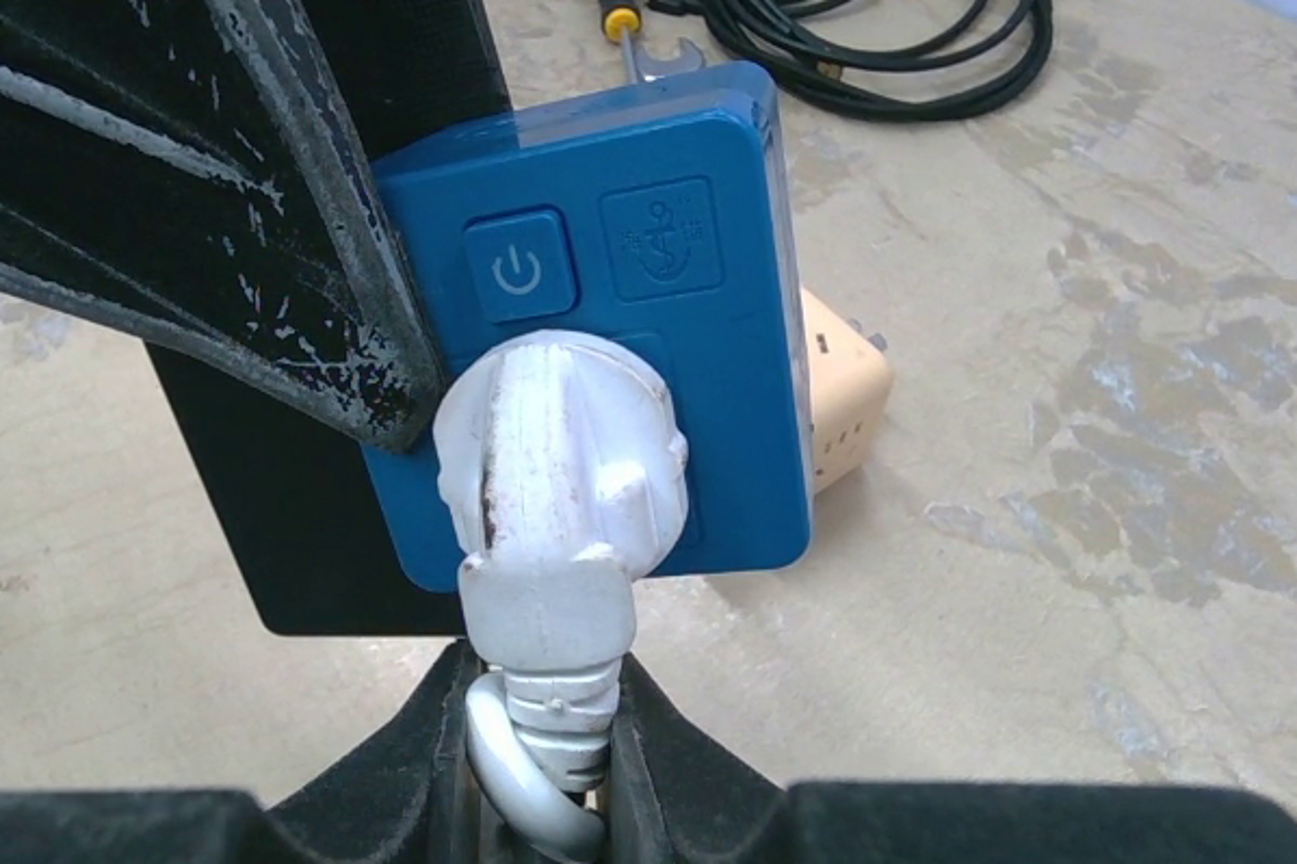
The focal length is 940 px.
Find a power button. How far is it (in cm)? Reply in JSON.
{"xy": [514, 245], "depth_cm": 10.9}
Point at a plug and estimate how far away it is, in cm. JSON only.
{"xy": [852, 373], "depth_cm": 28.7}
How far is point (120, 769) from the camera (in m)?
0.30
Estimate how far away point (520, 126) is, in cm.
12.0
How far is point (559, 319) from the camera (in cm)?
11.3
